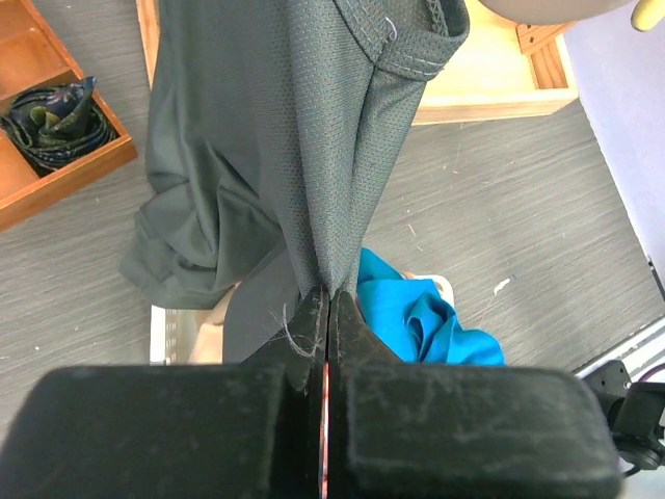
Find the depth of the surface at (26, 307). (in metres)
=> 0.39
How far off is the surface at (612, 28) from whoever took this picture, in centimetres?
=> 63
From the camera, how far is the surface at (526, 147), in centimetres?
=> 61
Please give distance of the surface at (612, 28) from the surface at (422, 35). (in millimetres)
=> 735
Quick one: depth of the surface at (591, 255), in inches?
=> 24
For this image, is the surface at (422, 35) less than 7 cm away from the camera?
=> No.
